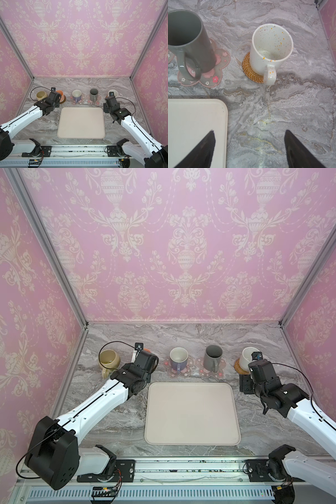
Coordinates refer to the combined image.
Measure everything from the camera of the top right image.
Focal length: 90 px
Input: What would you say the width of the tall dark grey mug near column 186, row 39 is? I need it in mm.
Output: 70
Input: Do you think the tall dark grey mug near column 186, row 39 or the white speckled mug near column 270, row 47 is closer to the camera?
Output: tall dark grey mug
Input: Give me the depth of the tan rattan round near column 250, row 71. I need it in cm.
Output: 28.0
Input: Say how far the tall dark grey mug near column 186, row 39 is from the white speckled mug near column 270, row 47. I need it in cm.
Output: 22.0
